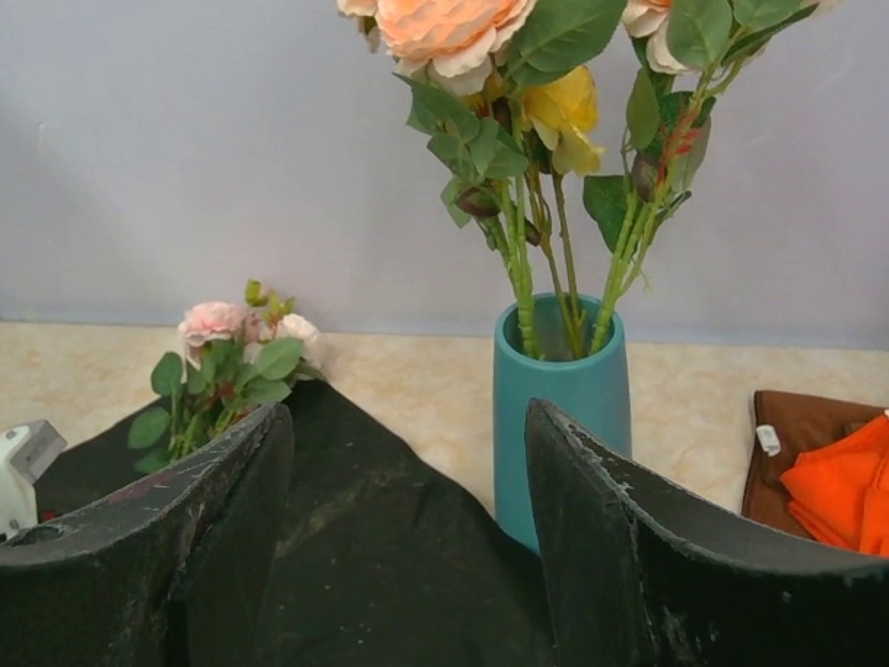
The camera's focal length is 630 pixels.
### Which way should the gripper move sideways to bump into the vase at (586, 386), right or left, from the camera's view?
(A) right (B) left
A

### Which half of a mirrored copy of this photo contains the vase at (586, 386), left or right?
(A) left (B) right
A

